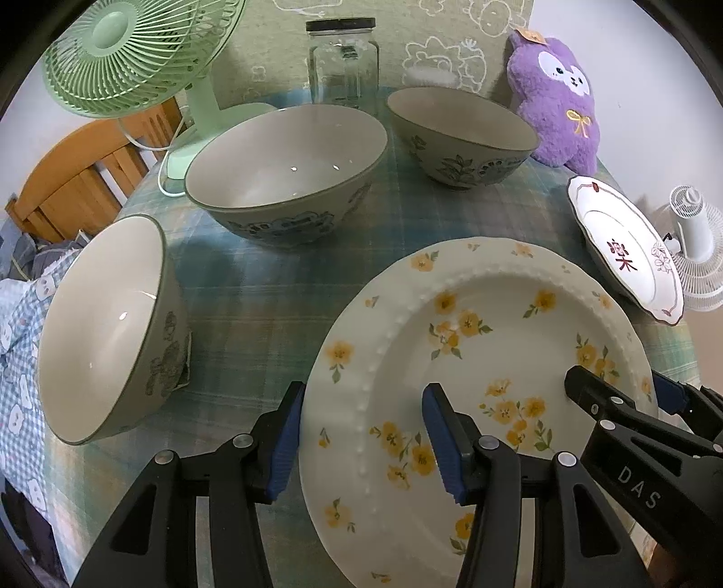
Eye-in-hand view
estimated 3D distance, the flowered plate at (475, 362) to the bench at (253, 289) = 14.0 cm.
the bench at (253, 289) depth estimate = 17.0 cm.
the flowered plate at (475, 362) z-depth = 13.4 cm.
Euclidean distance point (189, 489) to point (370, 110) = 34.7 cm.
